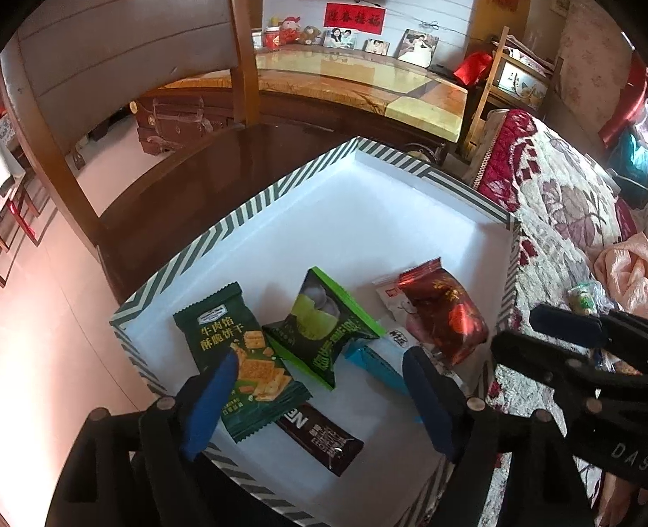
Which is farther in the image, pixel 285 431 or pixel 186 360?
pixel 186 360

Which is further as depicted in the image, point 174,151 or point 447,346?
point 174,151

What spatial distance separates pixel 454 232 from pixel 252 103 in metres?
0.368

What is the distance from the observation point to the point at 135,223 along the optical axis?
24.0 cm

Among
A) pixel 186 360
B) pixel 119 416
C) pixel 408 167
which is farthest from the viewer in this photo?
pixel 408 167

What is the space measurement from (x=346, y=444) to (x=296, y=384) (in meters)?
0.048

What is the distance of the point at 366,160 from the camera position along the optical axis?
31.2cm

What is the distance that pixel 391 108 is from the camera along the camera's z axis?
472 mm

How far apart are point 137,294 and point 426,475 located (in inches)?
8.96

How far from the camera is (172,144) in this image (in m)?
0.964

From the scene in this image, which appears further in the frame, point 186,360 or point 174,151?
point 174,151

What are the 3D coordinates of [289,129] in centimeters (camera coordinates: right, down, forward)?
(-5.5, -22.1, 38.7)

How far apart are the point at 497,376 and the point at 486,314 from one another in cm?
5.8

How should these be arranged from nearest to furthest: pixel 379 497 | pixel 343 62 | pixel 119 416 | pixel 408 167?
1. pixel 119 416
2. pixel 379 497
3. pixel 408 167
4. pixel 343 62

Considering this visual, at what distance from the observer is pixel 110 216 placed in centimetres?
24.6

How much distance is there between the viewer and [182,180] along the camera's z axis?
28.8 centimetres

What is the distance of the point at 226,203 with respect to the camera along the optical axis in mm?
264

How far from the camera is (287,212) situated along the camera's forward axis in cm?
25.1

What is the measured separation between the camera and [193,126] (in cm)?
82.1

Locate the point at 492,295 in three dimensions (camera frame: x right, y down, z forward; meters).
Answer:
(0.157, 0.027, 0.205)

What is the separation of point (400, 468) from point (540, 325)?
0.417ft

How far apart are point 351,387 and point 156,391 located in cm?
11.9

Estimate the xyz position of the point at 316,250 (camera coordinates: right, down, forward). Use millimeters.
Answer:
(-7, -11, 225)
